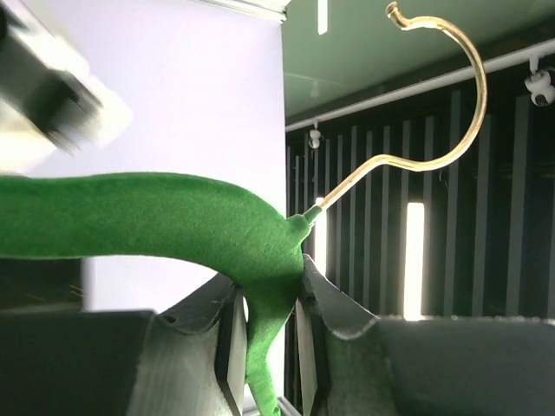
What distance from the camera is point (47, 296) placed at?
166mm

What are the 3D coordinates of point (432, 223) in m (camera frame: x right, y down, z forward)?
(0.860, 0.067, 1.886)

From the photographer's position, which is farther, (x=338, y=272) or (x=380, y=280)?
(x=338, y=272)

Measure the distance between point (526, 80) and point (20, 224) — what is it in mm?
1921

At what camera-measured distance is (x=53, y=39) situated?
0.11m

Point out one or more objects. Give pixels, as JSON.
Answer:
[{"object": "gold hook", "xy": [481, 94]}]

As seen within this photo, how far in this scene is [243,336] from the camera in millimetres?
102

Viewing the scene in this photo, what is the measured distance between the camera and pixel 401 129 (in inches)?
83.68

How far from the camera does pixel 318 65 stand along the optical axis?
2299mm

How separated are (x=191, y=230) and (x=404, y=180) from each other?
2.11 meters

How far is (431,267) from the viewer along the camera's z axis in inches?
74.93

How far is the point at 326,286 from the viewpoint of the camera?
0.326ft

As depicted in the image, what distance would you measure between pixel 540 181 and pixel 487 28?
784 mm

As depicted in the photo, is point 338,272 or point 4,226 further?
point 338,272

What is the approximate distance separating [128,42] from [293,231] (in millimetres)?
776

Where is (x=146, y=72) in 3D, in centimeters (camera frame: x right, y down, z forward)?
(-28.7, -30.1, 72.6)

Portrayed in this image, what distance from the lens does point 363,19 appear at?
1.87 metres

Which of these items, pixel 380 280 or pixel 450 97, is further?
pixel 380 280
